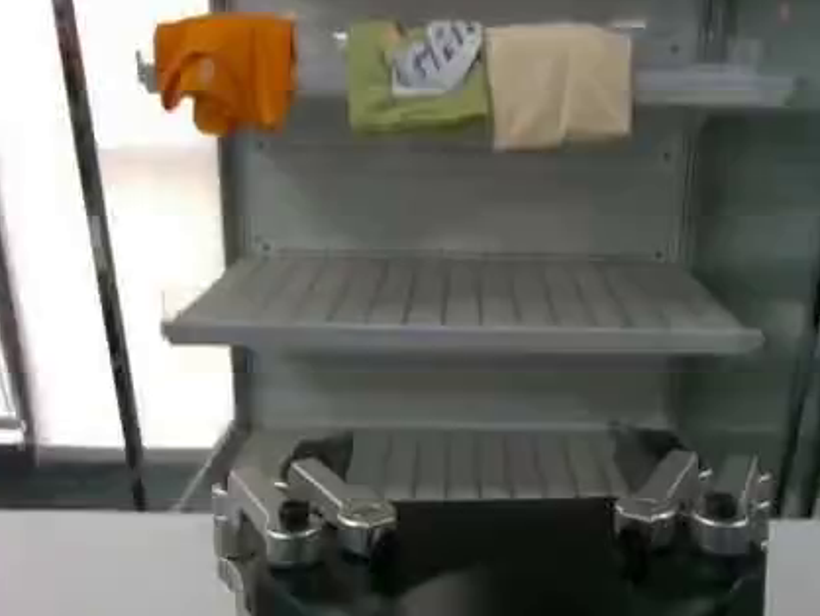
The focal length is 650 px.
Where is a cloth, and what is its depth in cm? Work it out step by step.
Position in the image: (224, 59)
Endpoints: (157, 74), (293, 74)
Size in the image = 293 − 157 = 136 px
Real size ≈ 18.3 cm
Distance = focal length × real size / size in the image = 650 × 18.3 / 136 = 87.5 cm
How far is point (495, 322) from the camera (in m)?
0.995
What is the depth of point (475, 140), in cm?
125.2
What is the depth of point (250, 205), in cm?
129.7
